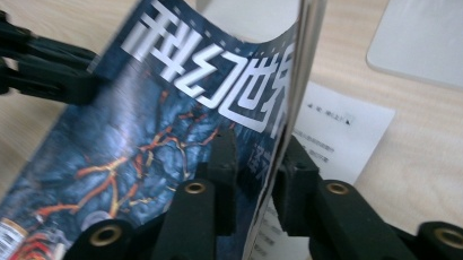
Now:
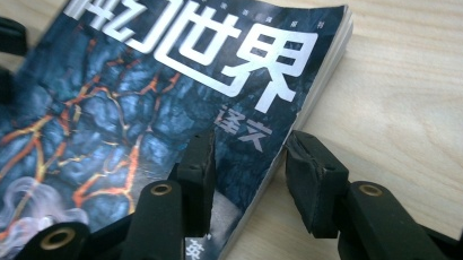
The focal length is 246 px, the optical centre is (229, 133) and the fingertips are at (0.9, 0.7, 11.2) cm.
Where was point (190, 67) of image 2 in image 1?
[242, 115]
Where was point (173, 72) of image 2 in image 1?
[230, 123]
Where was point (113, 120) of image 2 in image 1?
[178, 168]
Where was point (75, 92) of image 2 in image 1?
[148, 139]
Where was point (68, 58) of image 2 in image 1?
[140, 104]
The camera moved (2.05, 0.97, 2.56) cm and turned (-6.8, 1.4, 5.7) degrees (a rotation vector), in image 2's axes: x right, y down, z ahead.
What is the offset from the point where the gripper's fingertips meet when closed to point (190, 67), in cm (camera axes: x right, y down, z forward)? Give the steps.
Match in image 1: (242, 115)
Lens distortion: small
With the camera's turn undone = (242, 115) rotated by (6.8, -1.4, -5.7) degrees = (233, 84)
Shift in x = 233 - 190 = 43 px
Pixels from centre = 233 - 229 = 4 px
Depth = (focal length * move right - pixels from centre * move ahead) / shift = (246 * 2.05 - 4 * 2.56) / 43 = (504.3 - 10.24) / 43 = 494.06 / 43 = 11.5 cm
Right of the camera = (x - centre x) * depth / focal length = (190 - 229) * 11.5 / 246 = -1.8 cm
Down from the camera = (y - centre y) * depth / focal length = (67 - 133) * 11.5 / 246 = -3.1 cm
Offset = (right, down, depth) - fingertips = (-1.8, -3.1, 11.5) - (0.9, 0.7, 11.2) = (-2.7, -3.8, 0.3) cm
Would the fingertips close on that exact spot? no
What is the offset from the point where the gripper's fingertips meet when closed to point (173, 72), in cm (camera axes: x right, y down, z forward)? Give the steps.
Match in image 1: (230, 123)
Lens distortion: small
With the camera's turn undone = (230, 123) rotated by (6.8, -1.4, -5.7) degrees = (221, 94)
Shift in x = 221 - 173 = 48 px
Pixels from centre = 221 - 229 = -8 px
Depth = (focal length * move right - pixels from centre * move ahead) / shift = (246 * 2.05 - (-8) * 2.56) / 48 = (504.3 - (-20.48)) / 48 = 524.78 / 48 = 10.9 cm
Right of the camera = (x - centre x) * depth / focal length = (173 - 229) * 10.9 / 246 = -2.5 cm
Down from the camera = (y - centre y) * depth / focal length = (72 - 133) * 10.9 / 246 = -2.7 cm
Offset = (right, down, depth) - fingertips = (-2.5, -2.7, 10.9) - (0.9, 0.7, 11.2) = (-3.4, -3.4, -0.3) cm
Would the fingertips close on that exact spot? no
